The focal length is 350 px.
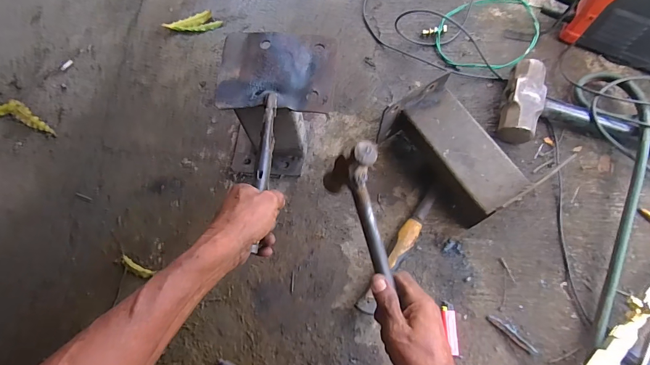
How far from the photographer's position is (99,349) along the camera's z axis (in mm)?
273

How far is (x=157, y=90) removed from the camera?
0.770 m

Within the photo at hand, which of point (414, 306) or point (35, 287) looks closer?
point (414, 306)

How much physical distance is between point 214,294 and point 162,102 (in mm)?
430

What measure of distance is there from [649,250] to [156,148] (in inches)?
36.19

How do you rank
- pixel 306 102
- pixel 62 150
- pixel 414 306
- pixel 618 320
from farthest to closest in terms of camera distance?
pixel 62 150 > pixel 618 320 > pixel 306 102 > pixel 414 306

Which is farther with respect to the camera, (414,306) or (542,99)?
(542,99)

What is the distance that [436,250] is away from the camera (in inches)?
24.22

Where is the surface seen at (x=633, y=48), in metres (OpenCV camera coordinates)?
(0.583, -0.253, 0.661)

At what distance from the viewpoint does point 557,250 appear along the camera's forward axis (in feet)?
1.974

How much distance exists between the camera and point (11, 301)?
60.7 centimetres

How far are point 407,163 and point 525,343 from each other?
1.137 feet

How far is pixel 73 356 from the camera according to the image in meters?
0.263

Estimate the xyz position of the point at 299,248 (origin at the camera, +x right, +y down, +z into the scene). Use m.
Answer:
(-0.046, 0.120, 0.634)

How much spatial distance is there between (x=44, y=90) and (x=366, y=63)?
713 mm

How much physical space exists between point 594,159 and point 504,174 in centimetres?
23.3

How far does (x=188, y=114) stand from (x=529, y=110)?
2.192ft

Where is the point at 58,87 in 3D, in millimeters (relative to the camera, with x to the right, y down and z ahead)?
(-590, -209, 774)

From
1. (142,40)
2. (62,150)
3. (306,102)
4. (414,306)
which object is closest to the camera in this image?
(414,306)

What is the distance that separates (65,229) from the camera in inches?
25.99

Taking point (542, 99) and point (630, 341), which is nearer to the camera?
point (630, 341)

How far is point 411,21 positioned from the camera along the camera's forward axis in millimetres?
772

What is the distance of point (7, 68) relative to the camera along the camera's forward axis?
79.4 centimetres
